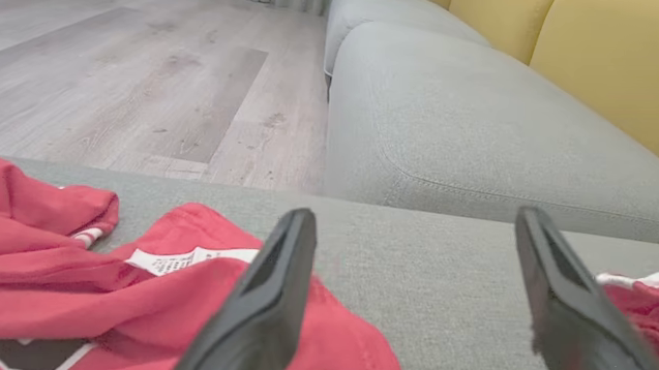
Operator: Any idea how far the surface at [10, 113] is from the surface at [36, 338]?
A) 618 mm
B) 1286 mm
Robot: B) 1286 mm
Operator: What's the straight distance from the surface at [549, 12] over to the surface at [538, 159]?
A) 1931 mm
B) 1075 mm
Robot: B) 1075 mm
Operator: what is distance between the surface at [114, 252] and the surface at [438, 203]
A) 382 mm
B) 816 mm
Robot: A) 382 mm
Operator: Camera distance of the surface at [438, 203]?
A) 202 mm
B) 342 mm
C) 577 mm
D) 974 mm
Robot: C) 577 mm
